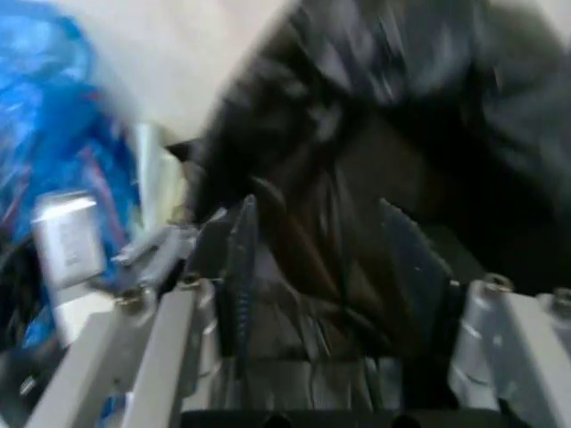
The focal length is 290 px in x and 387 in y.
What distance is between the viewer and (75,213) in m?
0.179

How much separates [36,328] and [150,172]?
1.051 feet

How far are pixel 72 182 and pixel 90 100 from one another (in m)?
0.139

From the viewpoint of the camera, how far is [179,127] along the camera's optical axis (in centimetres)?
72.6

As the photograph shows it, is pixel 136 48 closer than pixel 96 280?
No

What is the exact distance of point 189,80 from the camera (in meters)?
0.605

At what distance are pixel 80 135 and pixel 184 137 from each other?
23.0cm

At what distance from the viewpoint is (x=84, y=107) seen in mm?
599

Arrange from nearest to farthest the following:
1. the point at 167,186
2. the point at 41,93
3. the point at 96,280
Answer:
the point at 96,280 < the point at 41,93 < the point at 167,186

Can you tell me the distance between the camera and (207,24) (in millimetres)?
502

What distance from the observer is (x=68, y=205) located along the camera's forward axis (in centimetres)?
17.8

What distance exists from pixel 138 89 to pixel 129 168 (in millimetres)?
138

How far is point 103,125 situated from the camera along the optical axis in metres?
0.666

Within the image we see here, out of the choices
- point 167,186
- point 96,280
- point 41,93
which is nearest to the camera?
point 96,280

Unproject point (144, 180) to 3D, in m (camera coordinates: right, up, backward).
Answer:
(-0.308, 0.058, -0.654)

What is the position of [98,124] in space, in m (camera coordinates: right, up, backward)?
(-0.413, 0.154, -0.652)

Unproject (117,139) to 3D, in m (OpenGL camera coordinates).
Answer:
(-0.392, 0.135, -0.691)

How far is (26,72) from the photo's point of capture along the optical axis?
50.8 centimetres

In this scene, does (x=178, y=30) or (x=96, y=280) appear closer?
(x=96, y=280)

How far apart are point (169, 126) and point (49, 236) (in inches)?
23.68

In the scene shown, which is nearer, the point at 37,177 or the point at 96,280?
the point at 96,280

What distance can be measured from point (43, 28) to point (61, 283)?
521 millimetres

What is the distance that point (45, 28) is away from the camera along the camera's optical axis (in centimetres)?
51.0
